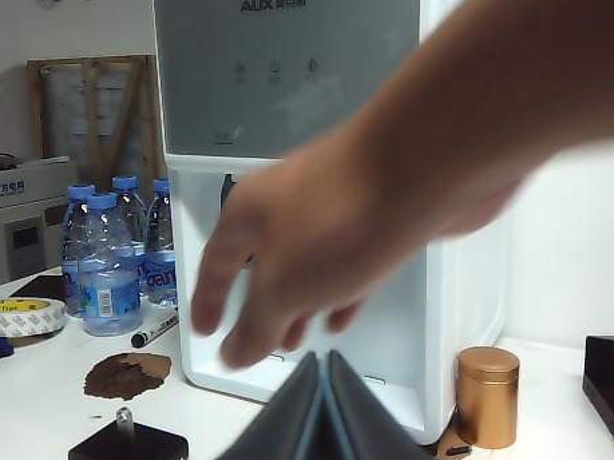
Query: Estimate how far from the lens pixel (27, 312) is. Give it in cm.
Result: Maybe 67.7 cm.
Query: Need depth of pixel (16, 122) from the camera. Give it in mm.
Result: Maybe 2259 mm.
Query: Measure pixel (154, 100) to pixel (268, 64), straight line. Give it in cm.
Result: I get 172.9 cm.
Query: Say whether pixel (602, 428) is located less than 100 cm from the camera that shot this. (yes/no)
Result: yes
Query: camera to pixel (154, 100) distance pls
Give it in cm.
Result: Looks like 207.3 cm.
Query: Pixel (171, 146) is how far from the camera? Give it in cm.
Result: Estimated at 50.9 cm.
